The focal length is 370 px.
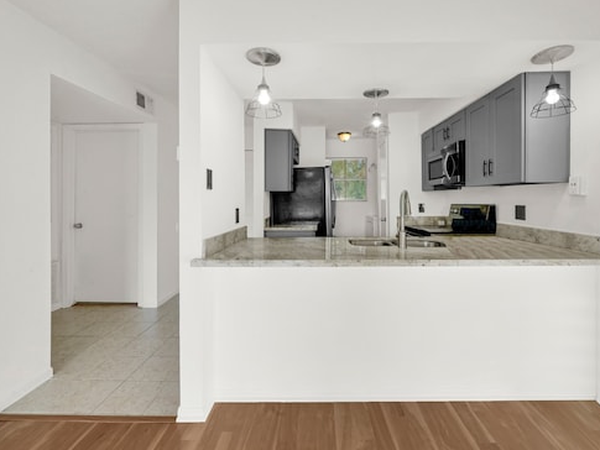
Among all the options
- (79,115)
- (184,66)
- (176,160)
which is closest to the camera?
(184,66)

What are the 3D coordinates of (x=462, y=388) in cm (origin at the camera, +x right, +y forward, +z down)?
(97, 216, 97)

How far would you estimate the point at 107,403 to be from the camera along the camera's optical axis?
229 centimetres

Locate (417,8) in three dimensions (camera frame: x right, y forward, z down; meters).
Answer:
(0.63, 1.93, -1.16)

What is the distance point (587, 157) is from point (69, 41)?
3.56 meters

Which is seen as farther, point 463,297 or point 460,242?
point 460,242

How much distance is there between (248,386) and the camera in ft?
7.35

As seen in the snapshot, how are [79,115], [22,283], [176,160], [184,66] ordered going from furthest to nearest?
1. [176,160]
2. [79,115]
3. [22,283]
4. [184,66]

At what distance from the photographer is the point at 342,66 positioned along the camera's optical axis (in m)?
2.26

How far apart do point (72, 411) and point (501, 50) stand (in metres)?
3.19

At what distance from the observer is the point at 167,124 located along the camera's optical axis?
4412mm

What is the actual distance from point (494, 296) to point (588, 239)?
0.65 metres

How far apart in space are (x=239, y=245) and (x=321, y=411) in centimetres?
114

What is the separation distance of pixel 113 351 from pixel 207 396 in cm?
135

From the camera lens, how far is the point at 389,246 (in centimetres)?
240

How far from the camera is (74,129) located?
4236 mm

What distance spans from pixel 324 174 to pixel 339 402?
116 inches

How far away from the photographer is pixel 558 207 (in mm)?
2406

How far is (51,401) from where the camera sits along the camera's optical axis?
91.7 inches

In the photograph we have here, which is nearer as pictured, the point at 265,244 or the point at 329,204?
the point at 265,244

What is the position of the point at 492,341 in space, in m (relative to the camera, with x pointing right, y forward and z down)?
(1.15, 2.14, 0.69)

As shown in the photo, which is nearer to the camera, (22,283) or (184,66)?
(184,66)

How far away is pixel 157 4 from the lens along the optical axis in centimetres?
218
